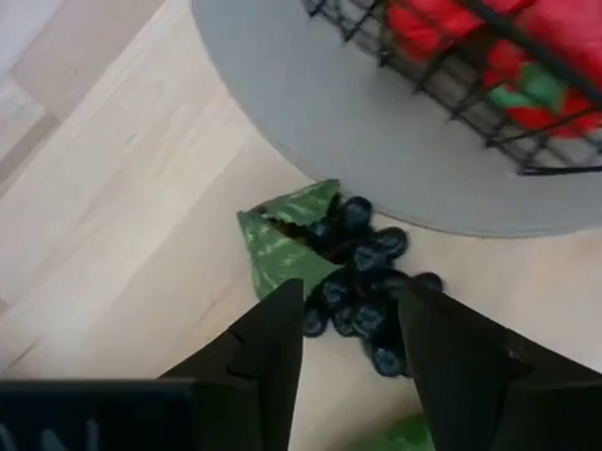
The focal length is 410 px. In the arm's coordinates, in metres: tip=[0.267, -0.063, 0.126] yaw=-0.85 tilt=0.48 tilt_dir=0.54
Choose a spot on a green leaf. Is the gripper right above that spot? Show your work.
Green leaf: at (285, 261)
Spot straight below the gripper: (313, 290)
Error right in the picture ≈ -0.014 m
Error up in the picture ≈ 0.014 m
Picture right, in the arm's axes = (cos(yaw), sin(yaw)) = (cos(-0.85), sin(-0.85)) = (0.660, -0.751)
Picture up, in the arm's axes = (-sin(yaw), cos(yaw)) = (0.751, 0.660)
Move = error right × picture right + error up × picture up = -0.014 × (0.660, -0.751) + 0.014 × (0.751, 0.660) = (0.001, 0.020) m
New position = tip + move = (0.267, -0.063) + (0.001, 0.020) = (0.268, -0.043) m
Distance to move = √(0.001² + 0.020²) = 0.02002 m
Lined up (within 0.02 m)? 0.02002 ≥ 0.02, so no
